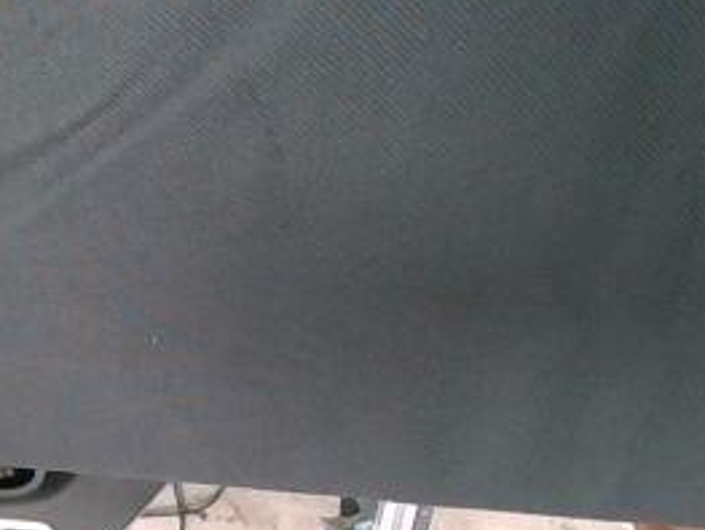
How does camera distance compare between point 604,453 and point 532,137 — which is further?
point 604,453

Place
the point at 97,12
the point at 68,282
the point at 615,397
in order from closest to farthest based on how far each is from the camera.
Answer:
the point at 97,12 → the point at 68,282 → the point at 615,397

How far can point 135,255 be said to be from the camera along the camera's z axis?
205mm

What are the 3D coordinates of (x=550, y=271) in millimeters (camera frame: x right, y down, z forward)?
(38, 2, 216)

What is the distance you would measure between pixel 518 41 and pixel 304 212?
4.8 centimetres

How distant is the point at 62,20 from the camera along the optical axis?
182mm

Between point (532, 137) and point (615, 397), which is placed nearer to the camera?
point (532, 137)

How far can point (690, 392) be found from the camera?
0.234 m

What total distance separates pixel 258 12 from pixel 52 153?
1.81 inches

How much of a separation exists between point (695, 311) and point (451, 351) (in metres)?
0.049

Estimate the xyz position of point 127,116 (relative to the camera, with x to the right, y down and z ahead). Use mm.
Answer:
(-41, -27, 191)

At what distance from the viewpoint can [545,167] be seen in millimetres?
205

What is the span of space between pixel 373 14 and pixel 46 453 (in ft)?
0.387

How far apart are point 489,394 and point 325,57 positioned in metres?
0.083

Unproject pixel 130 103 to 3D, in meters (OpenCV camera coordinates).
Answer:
(-0.041, -0.029, 0.190)

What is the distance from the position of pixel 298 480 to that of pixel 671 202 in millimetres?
97

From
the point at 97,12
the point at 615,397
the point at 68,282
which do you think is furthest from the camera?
the point at 615,397

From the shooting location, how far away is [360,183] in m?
0.203

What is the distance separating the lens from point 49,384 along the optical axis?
21.7 centimetres

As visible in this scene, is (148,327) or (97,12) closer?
(97,12)

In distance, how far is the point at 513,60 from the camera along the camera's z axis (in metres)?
0.195

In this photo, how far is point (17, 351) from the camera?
21.2cm

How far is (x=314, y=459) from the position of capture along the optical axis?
0.233 metres
